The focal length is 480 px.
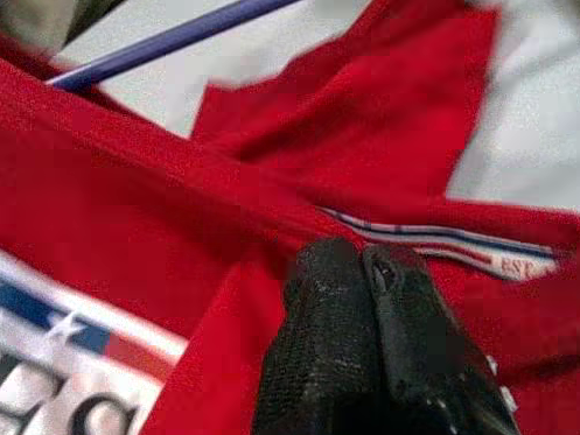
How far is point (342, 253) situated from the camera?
8.0 centimetres

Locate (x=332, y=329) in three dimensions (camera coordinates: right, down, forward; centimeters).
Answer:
(0.6, 1.5, 6.3)

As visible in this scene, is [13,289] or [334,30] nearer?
[13,289]

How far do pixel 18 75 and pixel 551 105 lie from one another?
0.657ft

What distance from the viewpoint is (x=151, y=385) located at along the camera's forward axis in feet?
0.555

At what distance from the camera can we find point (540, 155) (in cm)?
18.2

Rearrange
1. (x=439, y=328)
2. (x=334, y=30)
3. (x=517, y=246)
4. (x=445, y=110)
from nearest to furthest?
(x=439, y=328), (x=517, y=246), (x=445, y=110), (x=334, y=30)

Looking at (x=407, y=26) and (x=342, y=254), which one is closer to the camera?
(x=342, y=254)

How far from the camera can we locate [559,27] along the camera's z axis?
20.6cm

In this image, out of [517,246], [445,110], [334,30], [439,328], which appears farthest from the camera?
[334,30]

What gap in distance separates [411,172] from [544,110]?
6.1 centimetres

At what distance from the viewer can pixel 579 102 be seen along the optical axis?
18.5 centimetres

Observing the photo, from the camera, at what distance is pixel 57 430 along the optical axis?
167mm

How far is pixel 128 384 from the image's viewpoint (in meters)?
0.171

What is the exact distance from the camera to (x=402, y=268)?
2.94 inches

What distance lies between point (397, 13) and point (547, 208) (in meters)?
0.144

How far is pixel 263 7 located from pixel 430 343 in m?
0.161

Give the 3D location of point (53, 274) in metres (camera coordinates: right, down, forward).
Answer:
(-0.092, 0.022, 0.186)

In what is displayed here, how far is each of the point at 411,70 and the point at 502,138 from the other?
0.059 m

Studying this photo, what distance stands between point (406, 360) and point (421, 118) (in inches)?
6.97

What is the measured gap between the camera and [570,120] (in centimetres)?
18.3

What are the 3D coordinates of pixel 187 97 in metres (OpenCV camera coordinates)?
(-0.078, -0.090, 0.360)
